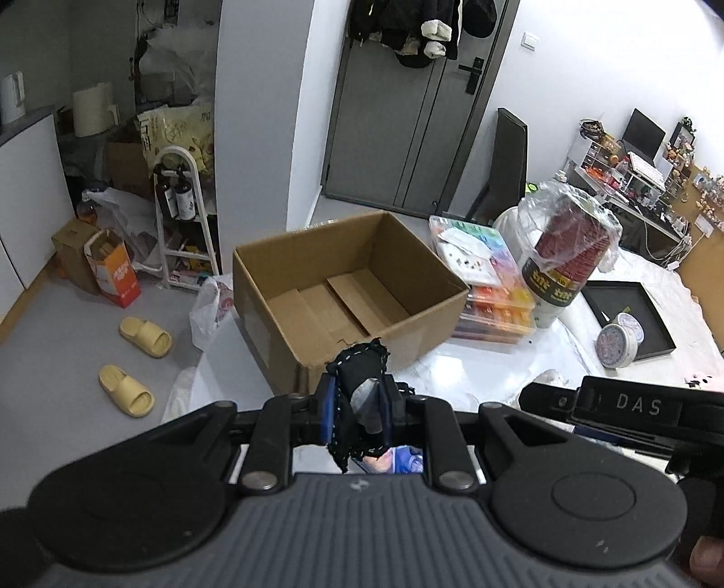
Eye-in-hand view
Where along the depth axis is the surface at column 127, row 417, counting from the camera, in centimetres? 87.4
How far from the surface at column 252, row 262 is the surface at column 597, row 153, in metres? 1.998
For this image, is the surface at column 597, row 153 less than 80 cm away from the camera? no
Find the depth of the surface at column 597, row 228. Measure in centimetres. 34.3
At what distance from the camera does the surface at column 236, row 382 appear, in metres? 0.329
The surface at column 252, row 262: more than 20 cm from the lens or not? yes
